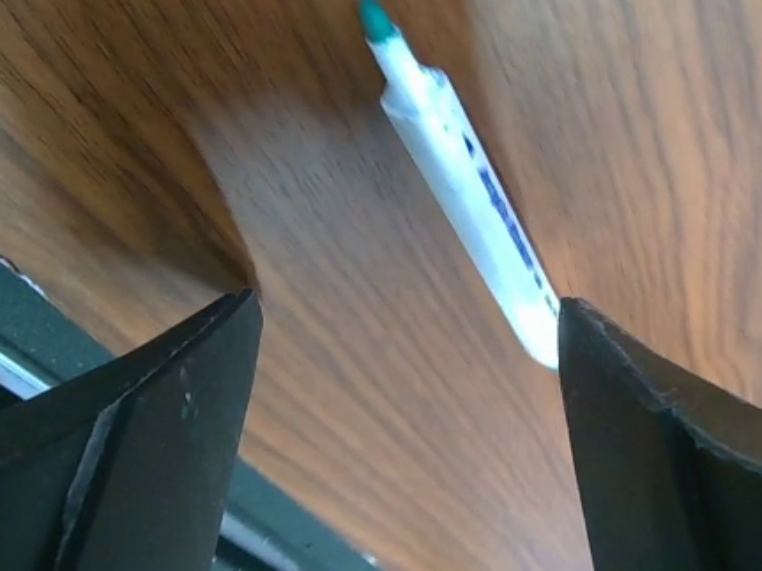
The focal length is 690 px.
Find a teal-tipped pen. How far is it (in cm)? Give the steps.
Location: (467, 195)
Edge pixels: (436, 198), (492, 164)
Apparent span = √((492 - 436)² + (198 - 164)²) = 66 px
Physical span ≈ 1.4 cm
Distance from the camera = focal length · physical span / apparent span = 690 · 1.4 / 66 = 14.6 cm
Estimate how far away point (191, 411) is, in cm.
11.0
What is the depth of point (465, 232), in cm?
14.9
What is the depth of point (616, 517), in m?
0.102
